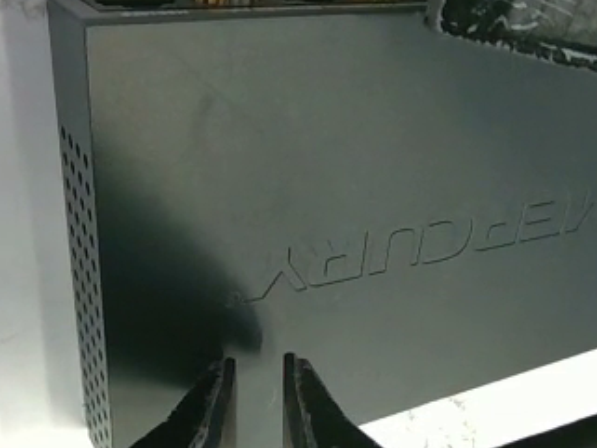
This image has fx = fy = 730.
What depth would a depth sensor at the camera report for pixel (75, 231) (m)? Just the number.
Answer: 0.141
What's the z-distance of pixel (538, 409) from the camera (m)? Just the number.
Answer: 0.268
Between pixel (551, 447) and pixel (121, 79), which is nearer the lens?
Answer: pixel (121, 79)
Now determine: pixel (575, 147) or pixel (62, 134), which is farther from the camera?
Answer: pixel (575, 147)
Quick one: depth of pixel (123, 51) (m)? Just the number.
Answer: 0.112
